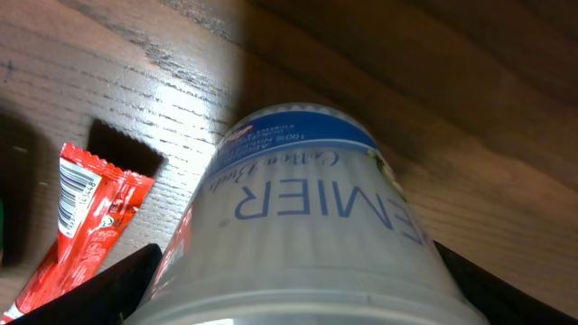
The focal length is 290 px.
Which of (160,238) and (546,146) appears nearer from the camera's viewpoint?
(546,146)

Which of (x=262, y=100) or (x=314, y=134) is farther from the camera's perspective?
(x=262, y=100)

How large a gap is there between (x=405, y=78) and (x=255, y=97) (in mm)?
54

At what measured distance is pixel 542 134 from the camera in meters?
0.114

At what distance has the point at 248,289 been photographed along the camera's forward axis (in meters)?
0.047

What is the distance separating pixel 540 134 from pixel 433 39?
6.1 centimetres

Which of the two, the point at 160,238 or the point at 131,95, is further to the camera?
the point at 160,238

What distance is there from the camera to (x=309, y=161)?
7.3 cm

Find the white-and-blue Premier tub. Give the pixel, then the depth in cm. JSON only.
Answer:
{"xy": [307, 208], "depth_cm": 6.0}

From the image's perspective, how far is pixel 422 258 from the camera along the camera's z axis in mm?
60

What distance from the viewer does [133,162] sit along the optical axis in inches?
4.86

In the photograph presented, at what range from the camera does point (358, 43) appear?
0.321 ft

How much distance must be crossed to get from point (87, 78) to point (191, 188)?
0.058m

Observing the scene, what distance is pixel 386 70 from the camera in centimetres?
10.2

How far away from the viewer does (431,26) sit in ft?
0.311

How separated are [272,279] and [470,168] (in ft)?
0.364

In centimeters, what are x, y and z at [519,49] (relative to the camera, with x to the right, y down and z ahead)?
(7.9, -3.8, 9.8)

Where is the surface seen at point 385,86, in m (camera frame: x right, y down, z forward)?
(0.036, -0.027, 0.105)
